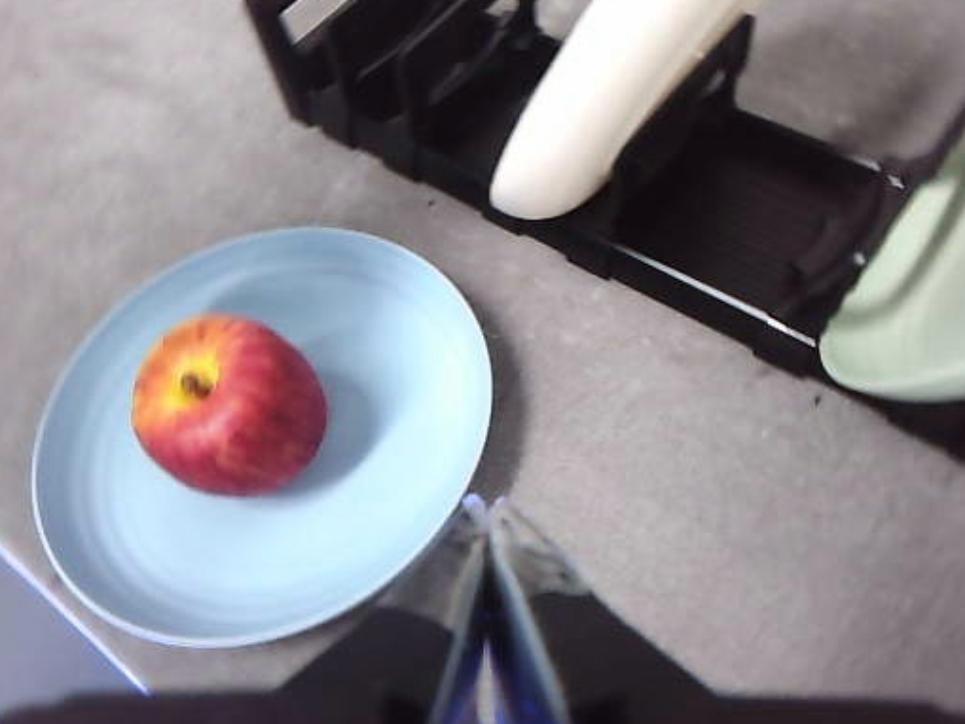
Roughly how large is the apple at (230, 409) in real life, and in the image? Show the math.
Physical size ≈ 7.5 cm
Edge pixels: (160, 339), (296, 475)
Size in the image = √((296 − 160)² + (475 − 339)²) = 192 px
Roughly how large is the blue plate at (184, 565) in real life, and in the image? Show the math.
Physical size ≈ 20.0 cm
Edge pixels: (52, 560), (470, 314)
Size in the image = √((470 − 52)² + (560 − 314)²) = 485 px
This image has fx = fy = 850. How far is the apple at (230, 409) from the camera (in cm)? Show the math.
Depth = focal length × physical size ÷ size in the image = 850 × 7.5 ÷ 192 = 33.2 cm
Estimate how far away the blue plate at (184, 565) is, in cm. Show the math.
Depth = focal length × physical size ÷ size in the image = 850 × 20.0 ÷ 485 = 35.1 cm
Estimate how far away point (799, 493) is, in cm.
34.3
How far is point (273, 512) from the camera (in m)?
0.365
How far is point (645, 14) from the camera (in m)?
0.264
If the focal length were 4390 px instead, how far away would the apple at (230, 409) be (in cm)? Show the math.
Depth = focal length × physical size ÷ size in the image = 4390 × 7.5 ÷ 192 = 171.5 cm
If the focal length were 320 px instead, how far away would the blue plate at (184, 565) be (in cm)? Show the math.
Depth = focal length × physical size ÷ size in the image = 320 × 20.0 ÷ 485 = 13.2 cm
